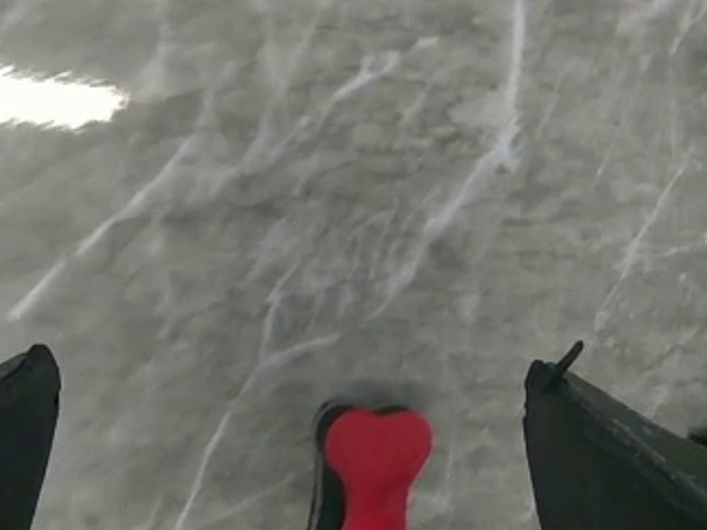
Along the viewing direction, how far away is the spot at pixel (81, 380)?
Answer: 0.280 m
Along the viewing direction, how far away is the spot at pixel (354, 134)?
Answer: 0.292 m
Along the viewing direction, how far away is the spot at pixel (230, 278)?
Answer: 0.287 m
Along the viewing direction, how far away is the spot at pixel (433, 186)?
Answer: 0.301 m
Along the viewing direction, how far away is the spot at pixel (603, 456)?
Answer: 0.107 m
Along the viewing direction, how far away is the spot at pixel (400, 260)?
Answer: 0.302 m
